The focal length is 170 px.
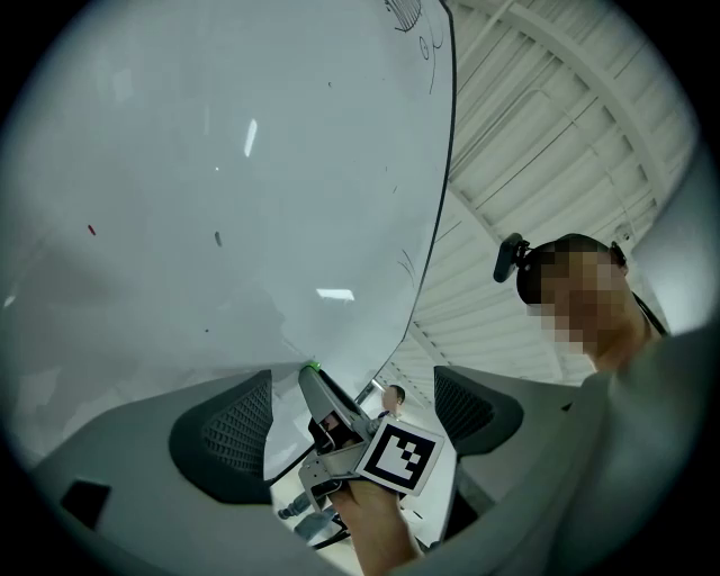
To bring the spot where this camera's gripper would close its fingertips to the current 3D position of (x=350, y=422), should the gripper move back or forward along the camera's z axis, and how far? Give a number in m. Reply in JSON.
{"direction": "forward", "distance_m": 0.041}

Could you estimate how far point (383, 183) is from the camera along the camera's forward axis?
18.9cm

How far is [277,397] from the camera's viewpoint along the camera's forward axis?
205 mm

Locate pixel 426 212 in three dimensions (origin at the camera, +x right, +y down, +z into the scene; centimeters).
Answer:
(15.1, -16.9, 34.9)

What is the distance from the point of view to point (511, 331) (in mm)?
1583

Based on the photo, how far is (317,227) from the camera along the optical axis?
0.15m

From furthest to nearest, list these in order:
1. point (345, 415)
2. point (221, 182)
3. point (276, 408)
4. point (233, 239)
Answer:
1. point (276, 408)
2. point (345, 415)
3. point (233, 239)
4. point (221, 182)

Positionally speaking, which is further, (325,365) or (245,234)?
(325,365)

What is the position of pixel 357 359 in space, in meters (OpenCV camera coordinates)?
(-0.007, 0.183, 0.409)

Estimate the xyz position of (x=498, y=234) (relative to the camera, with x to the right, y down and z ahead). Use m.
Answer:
(1.255, -0.475, 1.246)

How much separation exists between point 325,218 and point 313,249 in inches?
1.20

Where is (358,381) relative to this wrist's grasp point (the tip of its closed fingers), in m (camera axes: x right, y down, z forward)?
(-0.013, 0.277, 0.434)

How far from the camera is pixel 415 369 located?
342.0 cm

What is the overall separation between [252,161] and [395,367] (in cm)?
464.4

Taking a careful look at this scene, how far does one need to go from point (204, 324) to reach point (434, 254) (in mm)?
2006

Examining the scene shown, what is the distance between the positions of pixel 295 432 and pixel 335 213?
18.43 inches

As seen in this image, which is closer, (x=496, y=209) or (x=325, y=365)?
(x=325, y=365)

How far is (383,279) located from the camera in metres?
0.31

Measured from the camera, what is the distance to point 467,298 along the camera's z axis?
1.81m

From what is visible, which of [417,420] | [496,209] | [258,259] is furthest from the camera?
[417,420]

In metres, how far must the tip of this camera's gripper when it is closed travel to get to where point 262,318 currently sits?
0.10

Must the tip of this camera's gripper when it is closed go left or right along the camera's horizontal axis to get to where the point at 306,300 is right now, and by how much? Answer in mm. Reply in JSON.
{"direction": "left", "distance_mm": 65}

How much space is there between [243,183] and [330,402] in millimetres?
219

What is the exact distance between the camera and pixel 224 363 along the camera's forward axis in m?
0.12

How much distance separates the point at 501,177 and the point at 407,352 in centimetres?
316.0

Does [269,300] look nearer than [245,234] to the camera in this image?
No

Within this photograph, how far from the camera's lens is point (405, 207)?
10.27 inches
